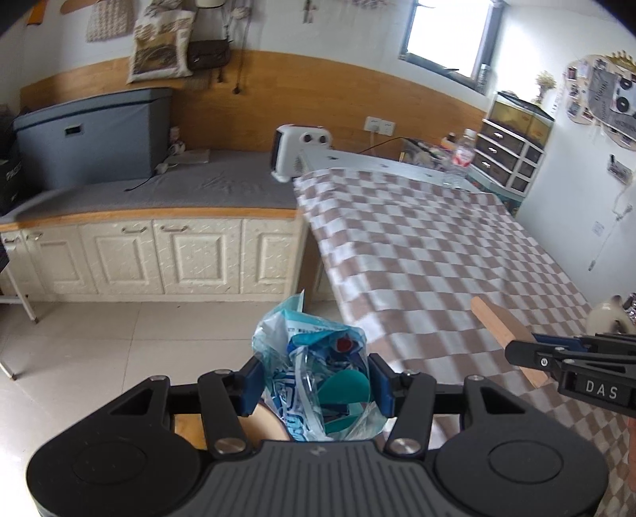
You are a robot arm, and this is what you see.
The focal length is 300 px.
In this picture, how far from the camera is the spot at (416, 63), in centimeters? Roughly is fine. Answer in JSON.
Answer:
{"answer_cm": 118}
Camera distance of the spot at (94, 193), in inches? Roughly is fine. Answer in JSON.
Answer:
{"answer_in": 34}
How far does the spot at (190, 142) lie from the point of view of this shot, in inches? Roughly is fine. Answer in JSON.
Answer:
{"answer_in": 50}
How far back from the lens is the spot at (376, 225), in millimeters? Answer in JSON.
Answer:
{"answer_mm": 550}
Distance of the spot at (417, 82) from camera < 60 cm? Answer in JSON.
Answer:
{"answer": false}
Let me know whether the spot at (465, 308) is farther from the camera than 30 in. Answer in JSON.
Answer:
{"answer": false}
